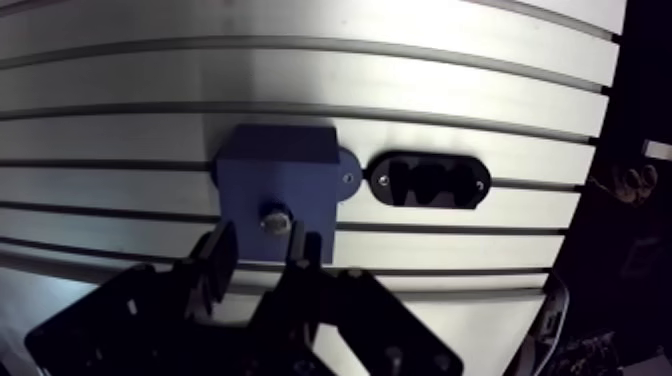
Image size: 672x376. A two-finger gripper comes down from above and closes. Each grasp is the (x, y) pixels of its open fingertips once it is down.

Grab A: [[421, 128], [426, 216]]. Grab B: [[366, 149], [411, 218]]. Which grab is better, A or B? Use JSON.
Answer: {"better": "A", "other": "blocked"}

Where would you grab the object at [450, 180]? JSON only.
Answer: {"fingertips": [[431, 210], [432, 134]]}

